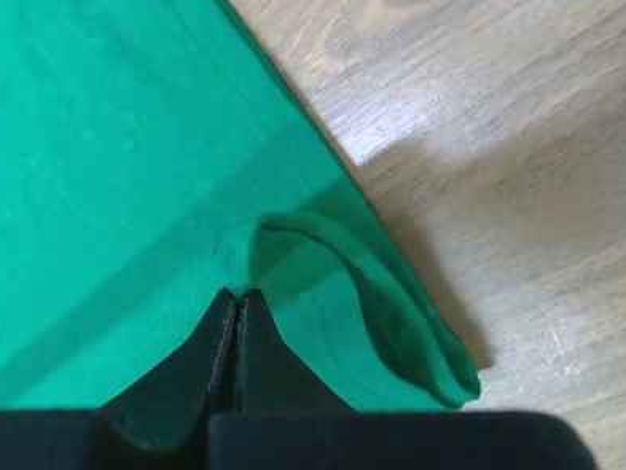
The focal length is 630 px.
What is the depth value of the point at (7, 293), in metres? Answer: 0.287 m
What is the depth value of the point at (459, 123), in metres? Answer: 0.176 m
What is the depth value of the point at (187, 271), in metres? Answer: 0.234 m
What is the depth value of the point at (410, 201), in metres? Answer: 0.190 m
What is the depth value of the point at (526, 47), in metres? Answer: 0.163 m
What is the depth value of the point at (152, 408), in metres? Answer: 0.079 m
